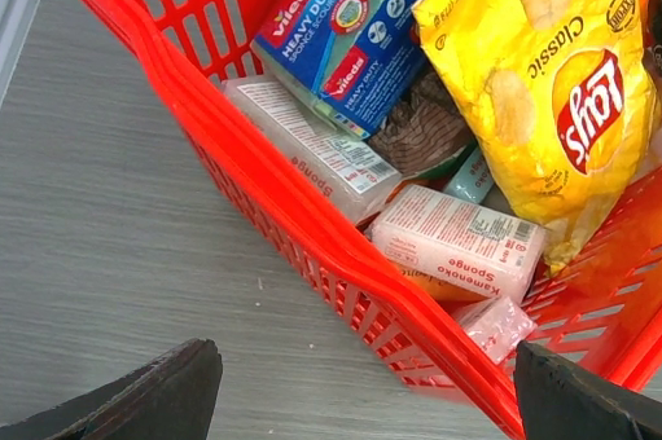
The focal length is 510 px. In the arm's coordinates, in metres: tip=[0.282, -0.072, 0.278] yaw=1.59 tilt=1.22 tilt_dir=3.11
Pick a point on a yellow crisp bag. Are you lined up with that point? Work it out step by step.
Yellow crisp bag: pixel (535, 58)
Spot straight below the gripper: (321, 427)
Gap right in the picture ≈ 0.118 m
Gap up in the picture ≈ 0.214 m
Picture right, in the arm's axes = (cos(yaw), sin(yaw)) = (cos(1.59), sin(1.59)) = (-0.019, 1.000)
Picture up, in the arm's axes = (-sin(yaw), cos(yaw)) = (-1.000, -0.019)
Move = gap right × picture right + gap up × picture up = 0.118 × (-0.019, 1.000) + 0.214 × (-1.000, -0.019) = (-0.216, 0.114) m
Goal = tip + move = (0.282, -0.072) + (-0.216, 0.114) = (0.066, 0.042) m
Length of the move = √((-0.216)² + 0.114²) = 0.244 m
Lined up (within 0.02 m)? 0.244 ≥ 0.02, so no
